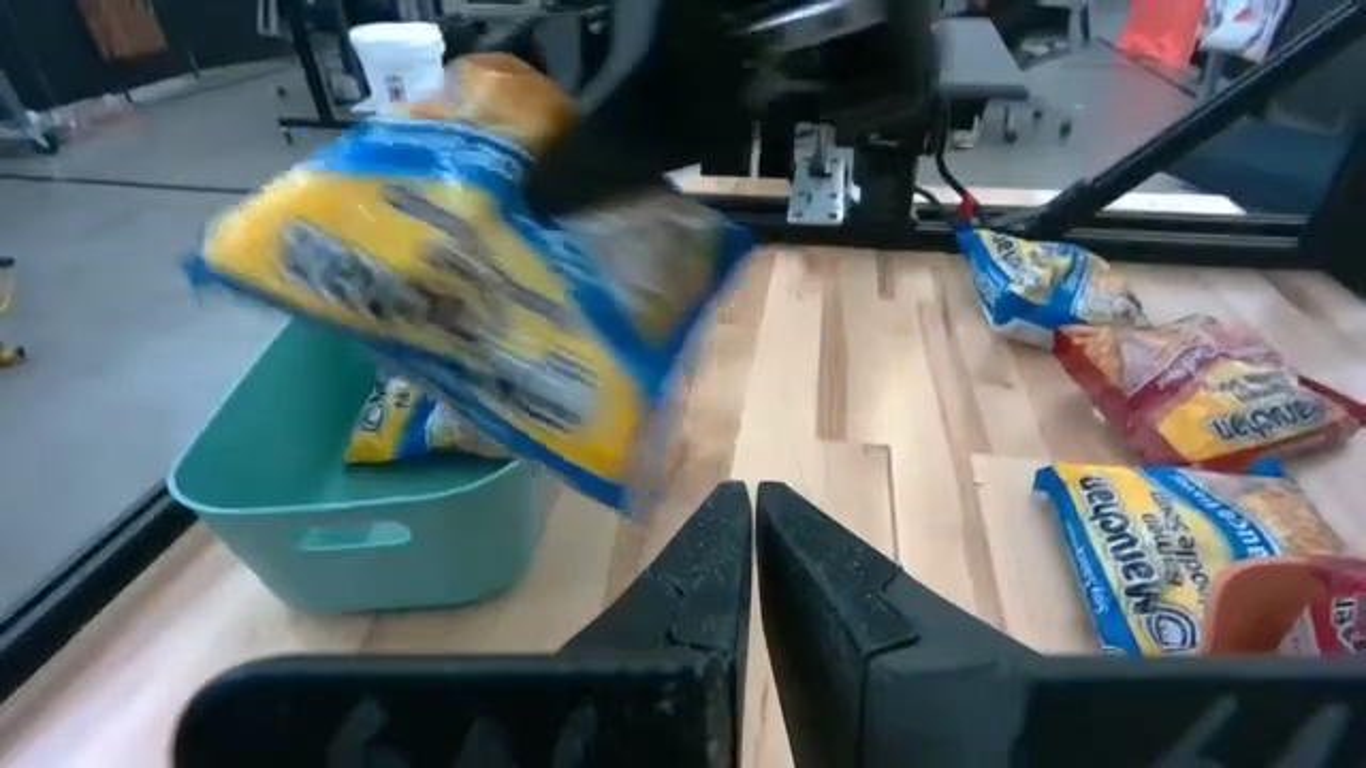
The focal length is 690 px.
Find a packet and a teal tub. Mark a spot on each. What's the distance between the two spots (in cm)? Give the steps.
Packet: at (1046, 284), depth: about 47.6 cm
Teal tub: at (400, 534), depth: about 26.6 cm
Offset across the image: about 38.1 cm
Depth offset = 47.6 - 26.6 = 21.0 cm
Total distance = sqrt(offset across the image^2 + depth offset^2) = sqrt(38.1^2 + 21.0^2) = 43.5 cm
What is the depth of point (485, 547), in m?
0.287
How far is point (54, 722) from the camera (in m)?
0.270
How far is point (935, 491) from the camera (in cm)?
36.5
